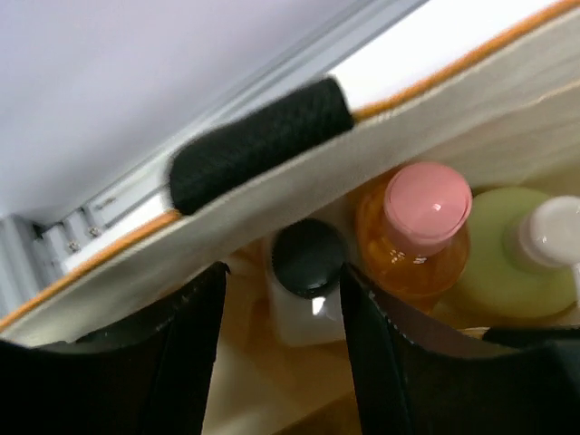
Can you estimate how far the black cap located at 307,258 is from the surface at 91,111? 33.6 cm.
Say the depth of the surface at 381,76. 38.9 cm.
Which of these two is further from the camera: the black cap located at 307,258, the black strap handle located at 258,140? The black cap.
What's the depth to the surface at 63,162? 40.2 cm.
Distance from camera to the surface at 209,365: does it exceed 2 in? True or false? True.
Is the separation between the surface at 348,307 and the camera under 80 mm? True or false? False.
